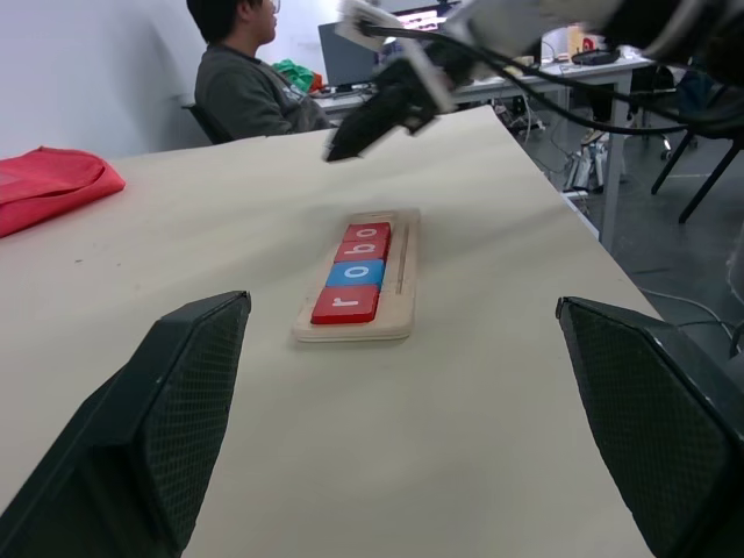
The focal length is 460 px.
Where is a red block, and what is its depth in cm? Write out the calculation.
Position in the image: (342, 305)
Opposite edges: (316, 304), (377, 304)
Span in pixels = 377 − 316 = 61 px
True span ≈ 2.9 cm
Depth = focal length × true span / span in pixels = 460 × 2.9 / 61 = 21.9 cm
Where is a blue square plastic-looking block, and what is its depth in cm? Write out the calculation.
Position in the image: (347, 273)
Opposite edges: (330, 272), (383, 273)
Span in pixels = √((383 − 330)² + (273 − 272)²) = 53 px
True span ≈ 2.9 cm
Depth = focal length × true span / span in pixels = 460 × 2.9 / 53 = 25.2 cm
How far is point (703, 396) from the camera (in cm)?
6.0
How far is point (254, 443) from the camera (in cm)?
13.2
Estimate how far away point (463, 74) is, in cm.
30.6
